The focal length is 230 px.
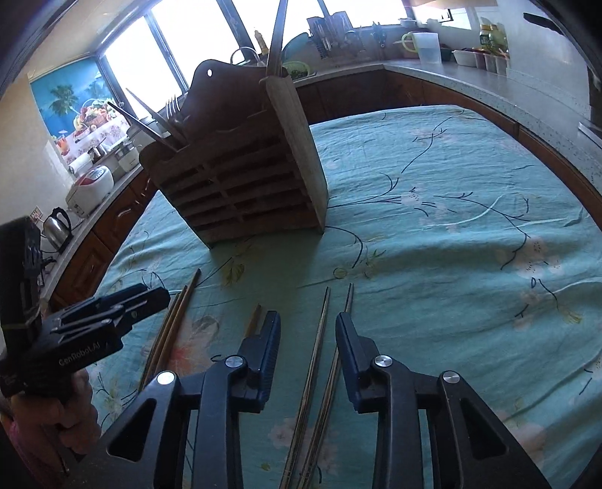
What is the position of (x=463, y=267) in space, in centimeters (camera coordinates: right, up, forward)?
(9.6, -0.6, 11.8)

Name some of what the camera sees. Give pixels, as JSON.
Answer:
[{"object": "rice cooker", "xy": [92, 186]}]

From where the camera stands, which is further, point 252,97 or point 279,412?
point 252,97

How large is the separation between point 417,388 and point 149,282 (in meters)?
0.267

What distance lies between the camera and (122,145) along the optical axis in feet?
3.084

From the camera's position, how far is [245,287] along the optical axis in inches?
6.57

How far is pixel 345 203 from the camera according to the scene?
0.193 metres

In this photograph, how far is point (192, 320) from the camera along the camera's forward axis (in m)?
0.163

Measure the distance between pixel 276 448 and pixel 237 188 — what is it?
0.550 feet

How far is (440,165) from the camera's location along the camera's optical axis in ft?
0.610

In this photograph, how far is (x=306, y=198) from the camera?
0.515ft

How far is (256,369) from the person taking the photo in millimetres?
74

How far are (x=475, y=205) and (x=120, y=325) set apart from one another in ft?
0.917

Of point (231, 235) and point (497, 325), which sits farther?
point (231, 235)

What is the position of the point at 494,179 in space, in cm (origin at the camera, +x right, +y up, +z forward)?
(17.5, 7.2, 15.2)

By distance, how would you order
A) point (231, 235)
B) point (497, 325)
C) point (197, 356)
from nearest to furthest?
point (497, 325) < point (197, 356) < point (231, 235)

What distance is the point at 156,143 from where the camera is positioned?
5.89 inches

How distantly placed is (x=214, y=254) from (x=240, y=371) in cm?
15.5
